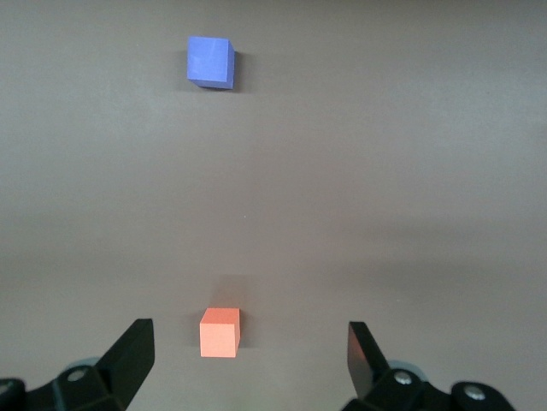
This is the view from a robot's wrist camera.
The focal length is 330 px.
> From the wrist camera view, how far is the blue block from the fingertips? Tell me briefly.
Around 17.0 inches, I'd say.
